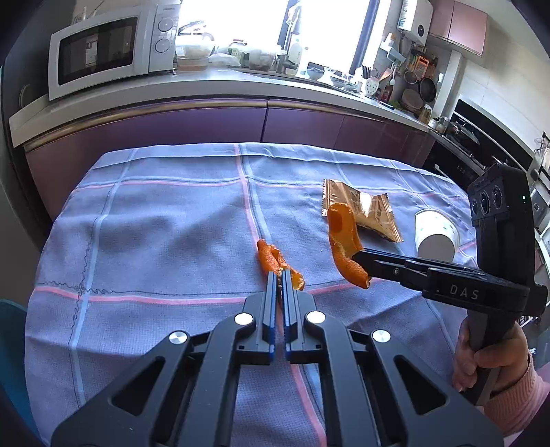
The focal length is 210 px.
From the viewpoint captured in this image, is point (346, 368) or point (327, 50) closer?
point (346, 368)

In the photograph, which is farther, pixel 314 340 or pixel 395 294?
pixel 395 294

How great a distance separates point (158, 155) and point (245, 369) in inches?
11.09

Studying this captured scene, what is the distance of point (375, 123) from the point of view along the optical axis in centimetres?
84.4

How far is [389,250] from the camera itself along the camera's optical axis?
0.23 metres

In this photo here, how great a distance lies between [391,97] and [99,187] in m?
2.10

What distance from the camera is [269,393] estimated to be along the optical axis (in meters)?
0.10

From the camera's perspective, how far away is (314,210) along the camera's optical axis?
0.25m

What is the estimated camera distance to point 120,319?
110 millimetres

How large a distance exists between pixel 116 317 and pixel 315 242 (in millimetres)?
196

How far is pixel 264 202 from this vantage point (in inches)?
9.53

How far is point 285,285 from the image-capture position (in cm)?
10.8

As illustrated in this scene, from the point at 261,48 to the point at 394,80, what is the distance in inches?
49.15

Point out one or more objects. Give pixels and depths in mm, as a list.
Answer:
- small orange peel strip (272, 256): 173 mm
- cloth-covered desk (155, 224): 178 mm

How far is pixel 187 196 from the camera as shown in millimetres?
218

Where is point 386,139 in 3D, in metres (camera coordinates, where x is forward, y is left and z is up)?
(0.978, -0.592, 0.451)

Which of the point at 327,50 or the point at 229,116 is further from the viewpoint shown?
the point at 327,50

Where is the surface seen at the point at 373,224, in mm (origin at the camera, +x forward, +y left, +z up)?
(236, -115, -3)
